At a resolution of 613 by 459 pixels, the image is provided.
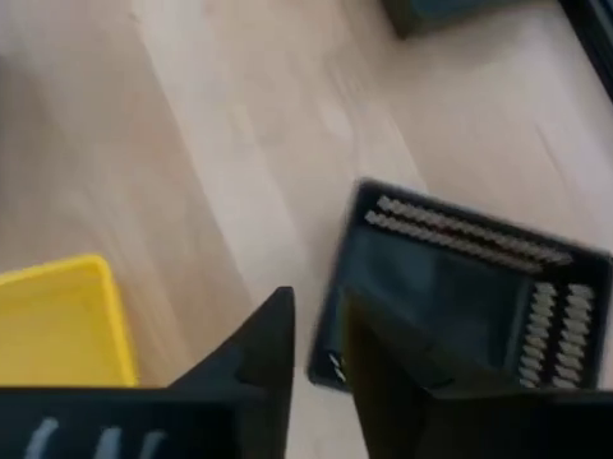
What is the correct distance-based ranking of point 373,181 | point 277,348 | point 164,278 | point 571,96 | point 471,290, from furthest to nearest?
point 571,96 → point 471,290 → point 164,278 → point 373,181 → point 277,348

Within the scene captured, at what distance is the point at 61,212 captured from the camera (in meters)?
0.251

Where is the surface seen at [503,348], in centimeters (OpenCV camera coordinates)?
(12.8, 7.8, 27.6)

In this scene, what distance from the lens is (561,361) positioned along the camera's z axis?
0.246 meters

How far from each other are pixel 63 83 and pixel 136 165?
0.075 meters

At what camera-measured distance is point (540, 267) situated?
0.262 metres

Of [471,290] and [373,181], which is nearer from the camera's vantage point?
[373,181]

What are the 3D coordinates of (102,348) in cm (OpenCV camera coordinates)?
(-12.4, 7.3, 24.2)

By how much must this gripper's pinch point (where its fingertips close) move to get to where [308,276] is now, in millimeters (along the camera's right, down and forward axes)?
(-2, 11, 158)

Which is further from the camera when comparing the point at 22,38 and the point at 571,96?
the point at 571,96

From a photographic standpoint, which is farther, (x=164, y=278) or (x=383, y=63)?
(x=383, y=63)

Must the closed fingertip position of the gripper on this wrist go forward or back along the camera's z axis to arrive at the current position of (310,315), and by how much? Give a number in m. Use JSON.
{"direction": "forward", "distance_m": 0.154}

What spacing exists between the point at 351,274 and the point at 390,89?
0.433 feet

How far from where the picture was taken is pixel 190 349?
0.251 meters

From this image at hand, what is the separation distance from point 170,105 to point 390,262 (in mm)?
179

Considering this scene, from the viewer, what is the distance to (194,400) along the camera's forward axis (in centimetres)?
3.4

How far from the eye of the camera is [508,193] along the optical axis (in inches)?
11.55

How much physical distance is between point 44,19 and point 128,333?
21.9cm

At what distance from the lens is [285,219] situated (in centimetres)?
27.0

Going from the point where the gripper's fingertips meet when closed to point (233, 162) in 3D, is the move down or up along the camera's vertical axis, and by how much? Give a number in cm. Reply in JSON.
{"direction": "up", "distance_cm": 6.3}

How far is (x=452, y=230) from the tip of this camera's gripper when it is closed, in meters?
0.164

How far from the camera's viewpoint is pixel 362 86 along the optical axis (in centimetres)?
29.0

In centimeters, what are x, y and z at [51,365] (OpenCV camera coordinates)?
(-15.4, 8.2, 23.6)

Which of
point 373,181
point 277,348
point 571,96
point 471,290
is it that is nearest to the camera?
point 277,348

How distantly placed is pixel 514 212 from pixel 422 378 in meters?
0.264

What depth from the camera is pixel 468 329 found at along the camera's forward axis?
0.903ft

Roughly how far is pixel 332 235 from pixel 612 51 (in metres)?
0.236
